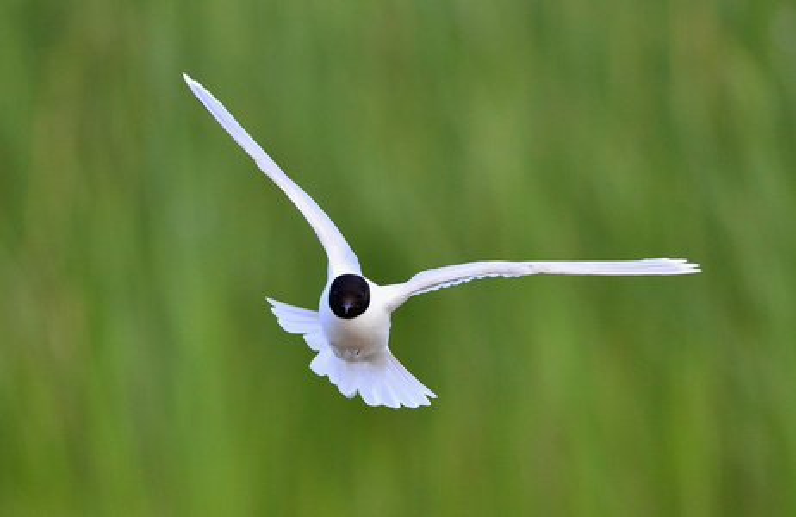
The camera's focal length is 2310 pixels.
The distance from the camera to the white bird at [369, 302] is 220 centimeters.
